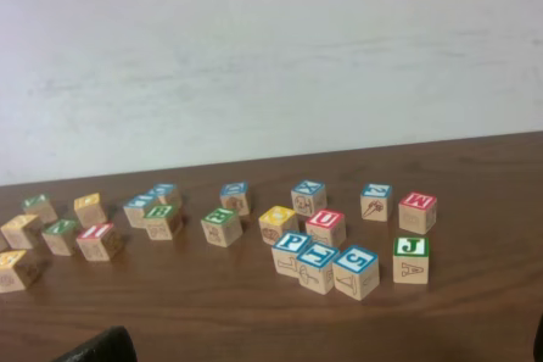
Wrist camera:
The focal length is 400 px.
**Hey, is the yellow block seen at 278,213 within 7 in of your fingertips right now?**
no

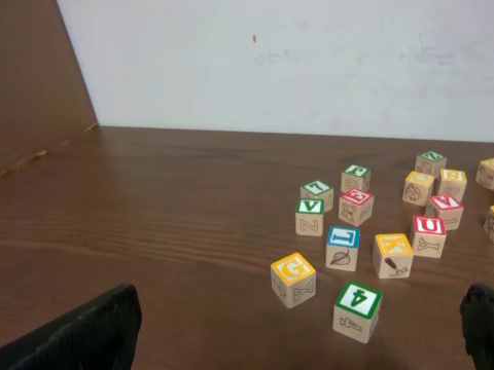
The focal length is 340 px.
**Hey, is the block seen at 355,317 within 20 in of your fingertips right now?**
yes

